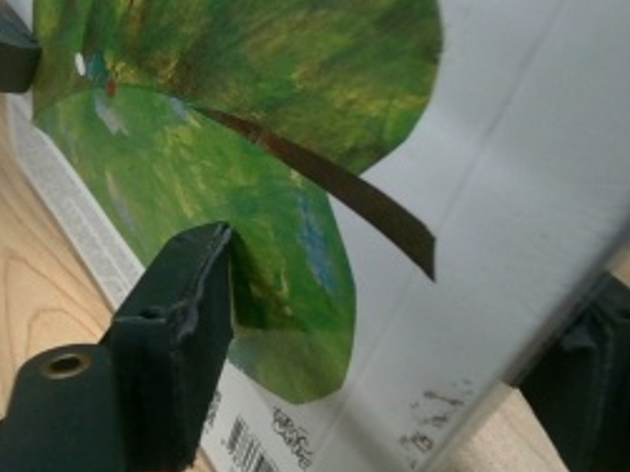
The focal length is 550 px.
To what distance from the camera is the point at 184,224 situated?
0.12m

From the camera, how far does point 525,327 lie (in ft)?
0.20

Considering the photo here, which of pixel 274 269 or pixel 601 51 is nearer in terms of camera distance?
pixel 601 51

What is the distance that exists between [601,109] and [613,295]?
0.03m

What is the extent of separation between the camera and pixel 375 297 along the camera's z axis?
7.5cm

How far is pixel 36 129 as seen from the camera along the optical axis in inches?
7.03

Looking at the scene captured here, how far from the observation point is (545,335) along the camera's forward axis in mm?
61

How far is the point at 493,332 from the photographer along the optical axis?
0.06m

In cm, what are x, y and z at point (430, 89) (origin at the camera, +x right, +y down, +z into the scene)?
(1.3, -1.7, 6.2)

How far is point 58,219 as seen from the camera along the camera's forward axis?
0.613 ft

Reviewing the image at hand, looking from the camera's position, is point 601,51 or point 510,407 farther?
point 510,407

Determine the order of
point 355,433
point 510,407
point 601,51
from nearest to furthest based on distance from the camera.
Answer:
point 601,51
point 355,433
point 510,407

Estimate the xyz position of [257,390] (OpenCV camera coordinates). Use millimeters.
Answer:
(-12, 33, 118)

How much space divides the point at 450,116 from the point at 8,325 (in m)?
0.16

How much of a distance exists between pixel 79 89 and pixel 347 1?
10.5 centimetres

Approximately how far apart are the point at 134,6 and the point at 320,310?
7.8cm

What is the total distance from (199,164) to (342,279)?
4.3 cm

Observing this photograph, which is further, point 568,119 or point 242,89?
point 242,89

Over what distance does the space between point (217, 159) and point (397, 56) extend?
0.05 metres

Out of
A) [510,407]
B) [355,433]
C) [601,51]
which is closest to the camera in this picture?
[601,51]

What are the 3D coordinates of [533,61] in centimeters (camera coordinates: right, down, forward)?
(2.5, -2.0, 6.3)

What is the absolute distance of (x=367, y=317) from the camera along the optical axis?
0.08 metres

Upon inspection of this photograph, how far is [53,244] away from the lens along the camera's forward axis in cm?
19.1
